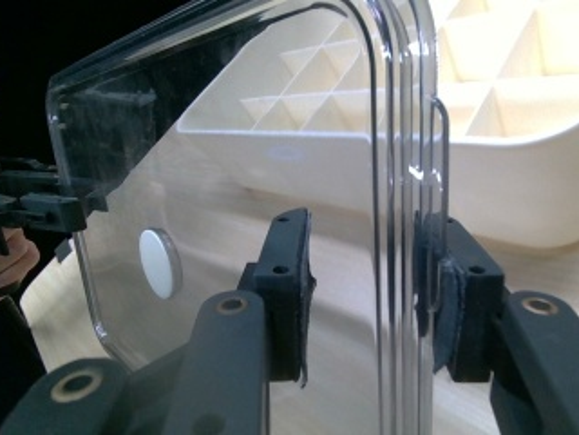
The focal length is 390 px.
**Estimate the distance from the camera to the cream plastic compartment tray at 531,182. Report lengths in inches. No need to be exact.**
around 5 inches

**Report the depth value at the surface at 397,203. Report lengths in inches. No need to be exact.**
around 3 inches

**Give me the depth of the surface at 458,98. Report lengths in inches. No need to be exact.**
around 10 inches

**So how far away from us is the surface at 462,399 in this picture (inches)? No need to be exact.**
around 6 inches

**I need to know which of the surface at 464,394 and the surface at 230,318 is farther from the camera.**
the surface at 464,394

**How far into the scene is the surface at 436,180, counting from the camera (inches)? No need to be exact.**
around 3 inches

